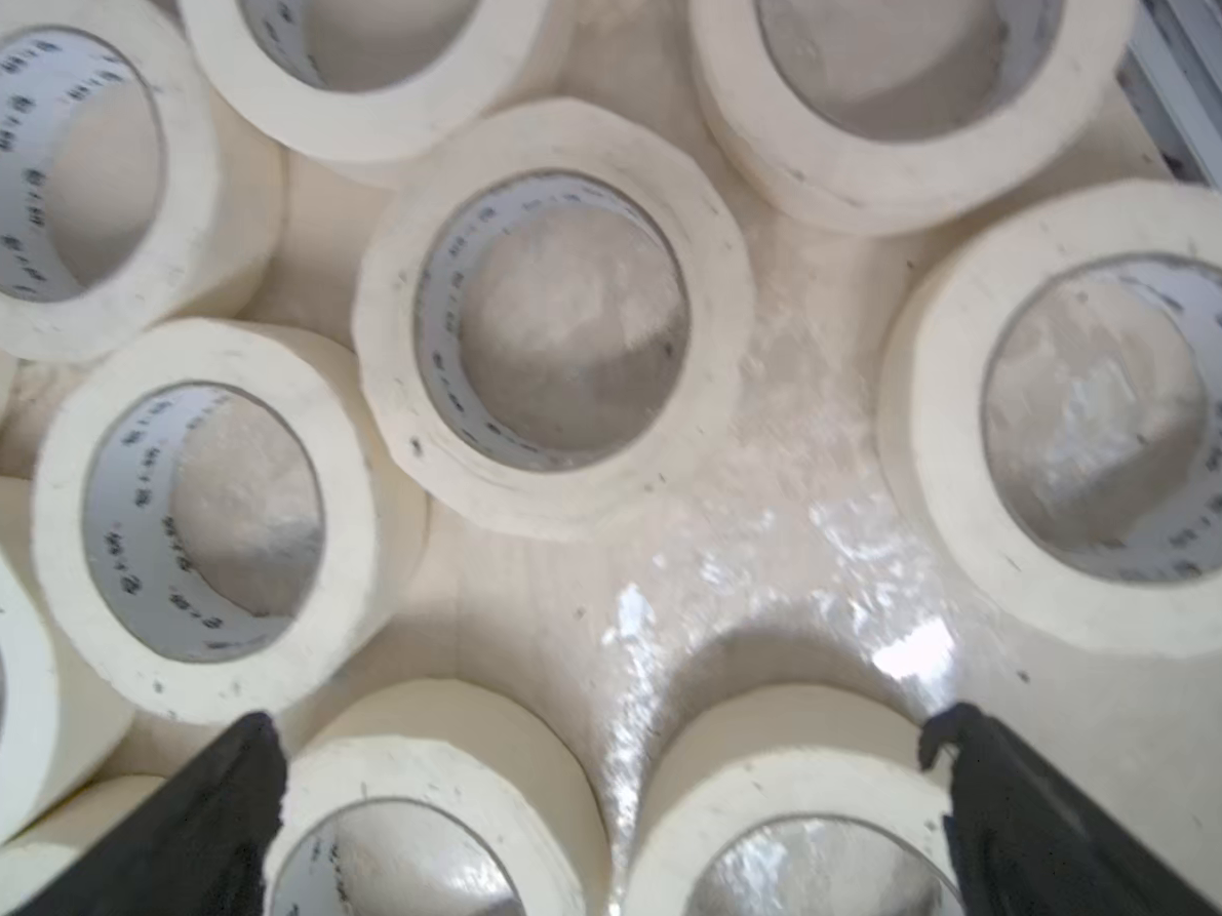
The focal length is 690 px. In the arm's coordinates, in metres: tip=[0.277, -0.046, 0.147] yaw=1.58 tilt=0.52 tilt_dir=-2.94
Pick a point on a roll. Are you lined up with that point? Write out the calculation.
Roll: at (56, 38)
Where the gripper would land: (665, 553)
Gap right in the image ~ -0.192 m
Gap up in the image ~ 0.154 m
Image right, in the arm's axes = (cos(yaw), sin(yaw)) = (cos(1.58), sin(1.58)) = (-0.009, 1.000)
Image up, in the arm's axes = (-sin(yaw), cos(yaw)) = (-1.000, -0.009)
Move = gap right * image right + gap up * image up = -0.192 * (-0.009, 1.000) + 0.154 * (-1.000, -0.009) = (-0.152, -0.193) m
Target = tip + move = (0.277, -0.046) + (-0.152, -0.193) = (0.125, -0.239) m
Length of the move = sqrt((-0.152)**2 + (-0.193)**2) = 0.246 m
Lined up (within 0.02 m)? 0.246 >= 0.02, so no
